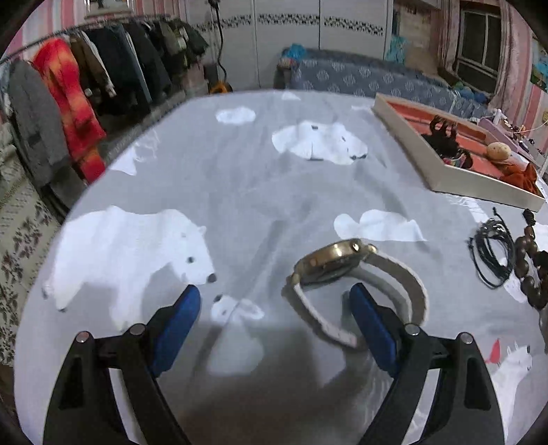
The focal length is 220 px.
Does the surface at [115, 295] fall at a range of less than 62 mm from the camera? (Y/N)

N

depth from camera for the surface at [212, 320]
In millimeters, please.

109 mm

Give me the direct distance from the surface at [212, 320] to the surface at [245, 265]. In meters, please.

0.041 m

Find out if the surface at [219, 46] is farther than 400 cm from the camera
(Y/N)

N

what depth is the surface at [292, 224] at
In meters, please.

0.154 m

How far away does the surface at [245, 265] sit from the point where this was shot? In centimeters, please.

13.4 cm

